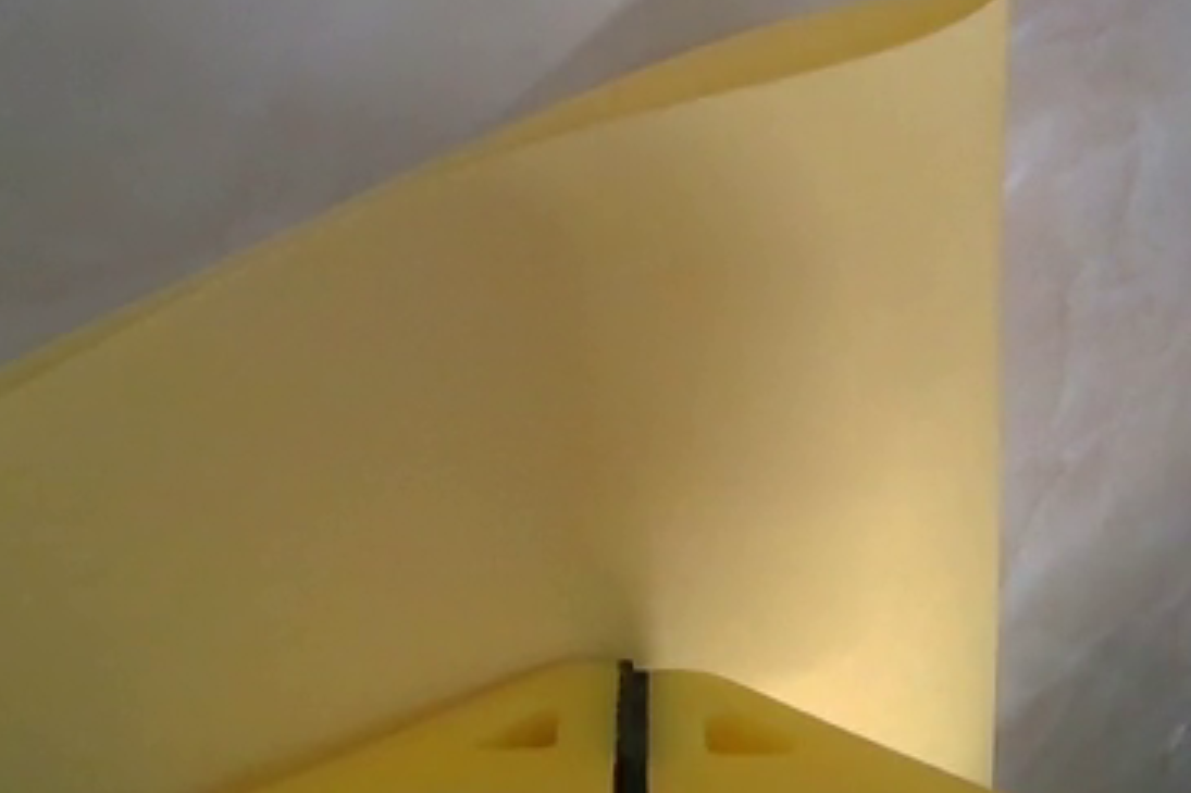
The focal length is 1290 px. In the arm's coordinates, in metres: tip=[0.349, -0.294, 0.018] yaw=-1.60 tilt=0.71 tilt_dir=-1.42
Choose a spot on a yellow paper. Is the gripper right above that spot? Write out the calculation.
Yellow paper: pixel (634, 376)
Spot straight below the gripper: (619, 721)
Offset right in the picture ≈ 0.000 m
Offset up in the picture ≈ 0.029 m
Picture right, in the arm's axes = (cos(yaw), sin(yaw)) = (cos(-1.60), sin(-1.60)) = (-0.029, -1.000)
Picture up, in the arm's axes = (-sin(yaw), cos(yaw)) = (1.000, -0.029)
Move = offset right × picture right + offset up × picture up = 0.000 × (-0.029, -1.000) + 0.029 × (1.000, -0.029) = (0.029, -0.001) m
New position = tip + move = (0.349, -0.294) + (0.029, -0.001) = (0.378, -0.295) m
Length of the move = √(0.029² + (-0.001)²) = 0.029 m
Lined up (within 0.02 m)? 0.029 ≥ 0.02, so no
